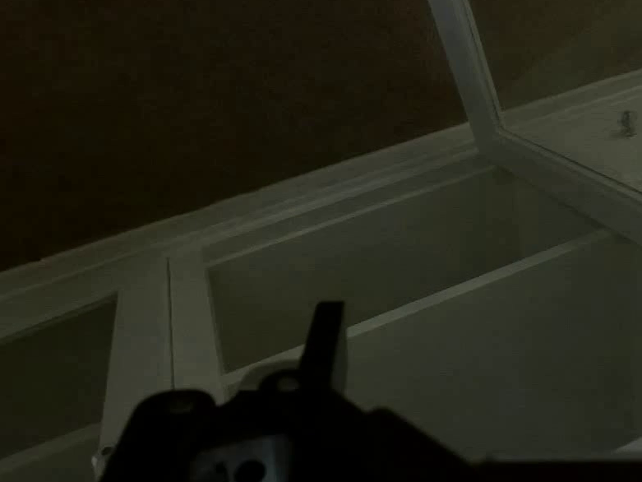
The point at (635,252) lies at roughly 68.1 centimetres from the camera.
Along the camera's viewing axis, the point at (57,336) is 81.8 centimetres out.
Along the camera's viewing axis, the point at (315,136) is 101.2 centimetres out.
